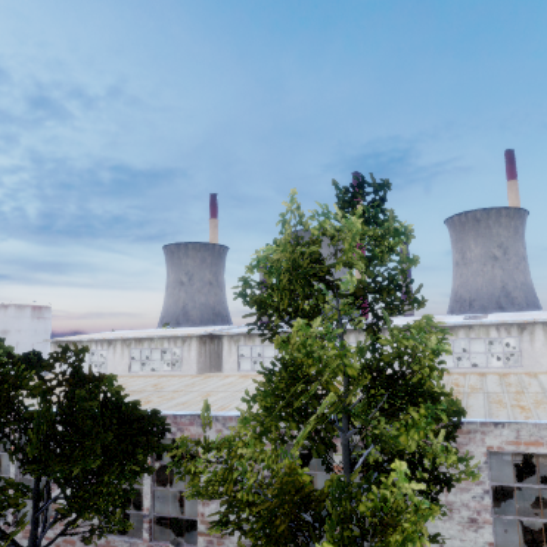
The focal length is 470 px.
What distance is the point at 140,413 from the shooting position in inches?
440

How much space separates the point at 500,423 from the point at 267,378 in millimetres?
7062

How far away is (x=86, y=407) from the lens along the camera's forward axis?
1037 cm

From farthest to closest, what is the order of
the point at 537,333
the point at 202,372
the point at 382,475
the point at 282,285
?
1. the point at 202,372
2. the point at 537,333
3. the point at 282,285
4. the point at 382,475

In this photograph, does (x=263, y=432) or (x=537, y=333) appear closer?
(x=263, y=432)

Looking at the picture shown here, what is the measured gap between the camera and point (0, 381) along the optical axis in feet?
34.5

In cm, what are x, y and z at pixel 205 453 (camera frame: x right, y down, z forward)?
(-119, 335, 880)

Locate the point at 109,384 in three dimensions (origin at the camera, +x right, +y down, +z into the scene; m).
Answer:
(-3.69, 2.59, 11.24)

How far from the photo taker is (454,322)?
3245cm

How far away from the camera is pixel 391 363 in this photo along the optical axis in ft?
25.4

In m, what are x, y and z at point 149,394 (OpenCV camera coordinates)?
(-4.55, 4.64, 18.29)

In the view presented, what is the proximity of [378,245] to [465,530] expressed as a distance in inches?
317

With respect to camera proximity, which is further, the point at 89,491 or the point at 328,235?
the point at 89,491

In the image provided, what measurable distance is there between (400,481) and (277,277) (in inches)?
139

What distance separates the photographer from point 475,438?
37.3 ft

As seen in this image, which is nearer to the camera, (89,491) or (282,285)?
(282,285)

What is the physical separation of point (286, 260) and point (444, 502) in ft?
26.7

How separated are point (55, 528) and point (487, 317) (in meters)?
31.4

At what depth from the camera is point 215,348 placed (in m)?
44.0

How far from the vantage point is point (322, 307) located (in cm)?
926

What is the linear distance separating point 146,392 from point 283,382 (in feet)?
39.3

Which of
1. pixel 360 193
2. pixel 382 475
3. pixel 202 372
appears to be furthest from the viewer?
pixel 202 372

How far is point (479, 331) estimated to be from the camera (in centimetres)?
3176
